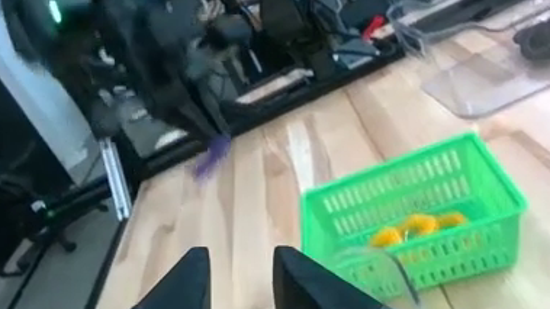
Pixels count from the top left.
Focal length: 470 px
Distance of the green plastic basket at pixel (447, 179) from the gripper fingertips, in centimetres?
35.2
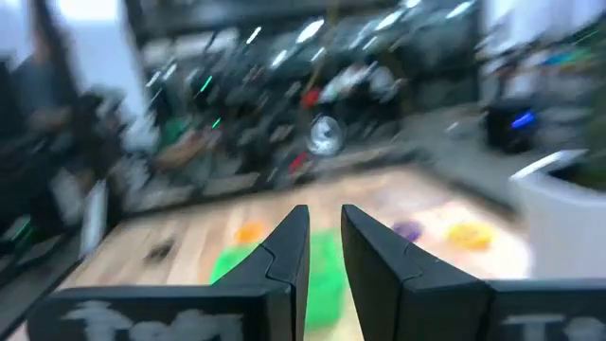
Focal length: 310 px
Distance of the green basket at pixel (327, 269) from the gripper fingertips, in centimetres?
31.2
